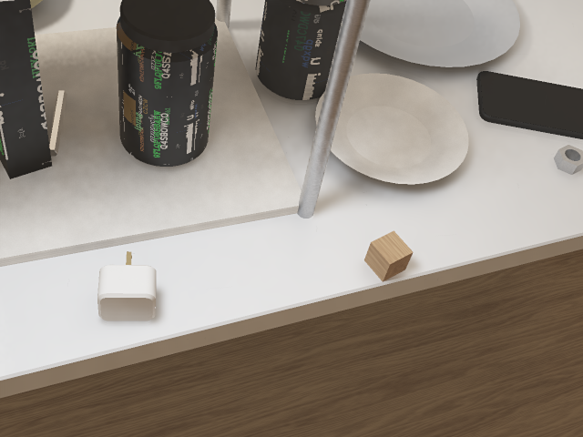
Input: Tell me the distance from the viewpoint to the plug near column 127, row 292. I need it in centimetres. Leave out the unit.
Output: 57.5
Input: Tell me the distance from the viewpoint to the plate near column 398, row 130. I need it in centimetres. Leave out the unit.
Output: 77.9
Input: Tell me the distance from the viewpoint to the surface at column 491, row 32. I need it in centimetres. Leave out the unit.
Output: 89.7
Input: Tell me the distance from the viewpoint to the block near column 388, row 256. I need it in centimetres. Leave out the unit.
Output: 64.7
Input: Tell me the distance from the viewpoint to the surface at column 311, row 53. I need it in centimetres. Leave out the unit.
Output: 73.8
Input: Tell me the distance from the viewpoint to the surface at column 464, row 327. I need it in centimetres. Leave out the unit.
Output: 178.1
Input: Check whether the distance from the camera to the surface at column 280, row 7 is below 30 cm. Write 1 for yes and 0 for no.
Output: 0
Input: Work out whether the surface at column 368, row 355 or the surface at column 33, row 147 is the more distant one.
Output: surface at column 368, row 355
